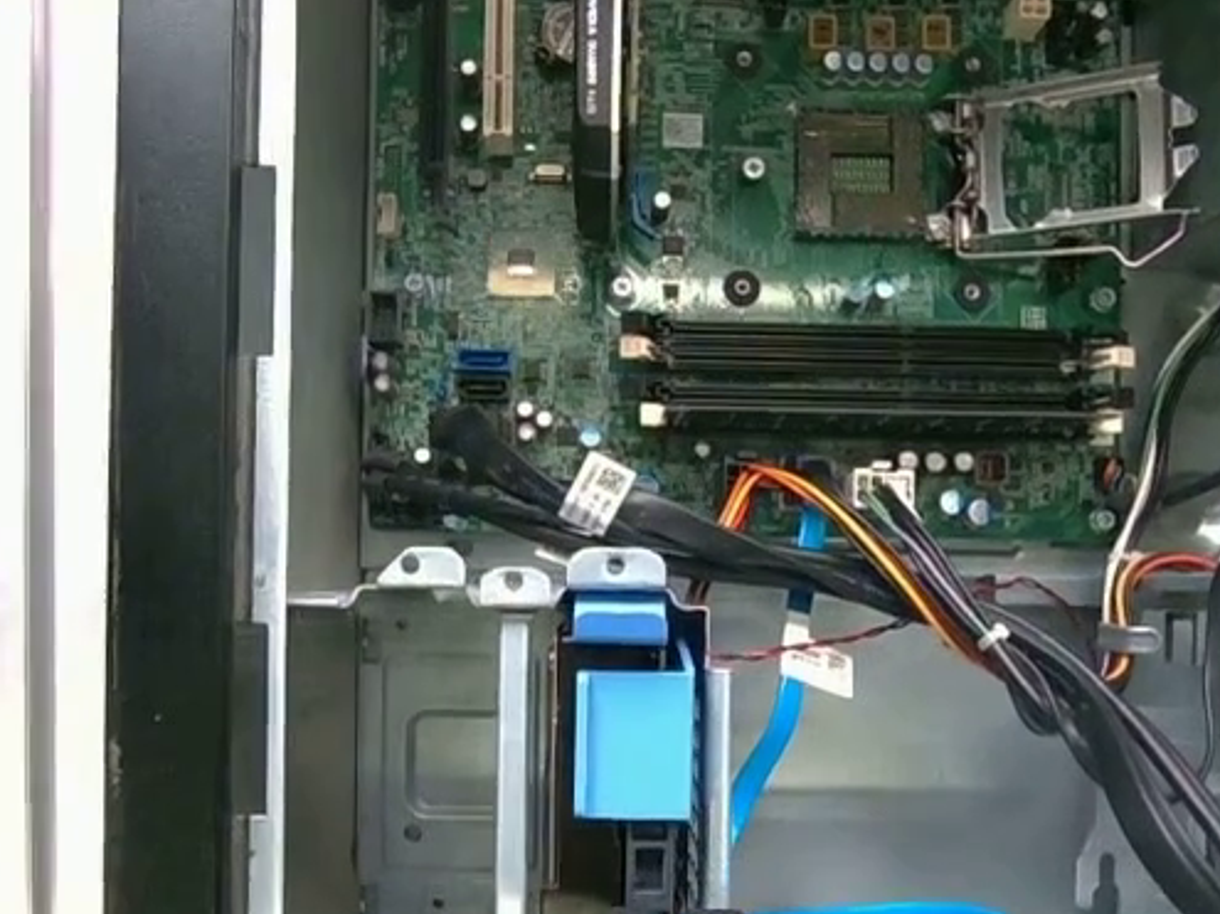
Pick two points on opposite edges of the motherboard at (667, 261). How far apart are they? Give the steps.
Actual span ≈ 24.0 cm
Edge pixels: (373, 261), (1115, 261)
Apparent span = 1115 - 373 = 742 px
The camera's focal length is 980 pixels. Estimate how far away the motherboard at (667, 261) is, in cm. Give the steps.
Distance from the camera = focal length × actual span / apparent span = 980 × 24.0 / 742 = 31.7 cm
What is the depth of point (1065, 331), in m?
0.310
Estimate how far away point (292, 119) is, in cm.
16.4
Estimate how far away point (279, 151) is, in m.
0.162
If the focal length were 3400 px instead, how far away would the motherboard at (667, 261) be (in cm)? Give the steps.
Distance from the camera = focal length × actual span / apparent span = 3400 × 24.0 / 742 = 110.0 cm
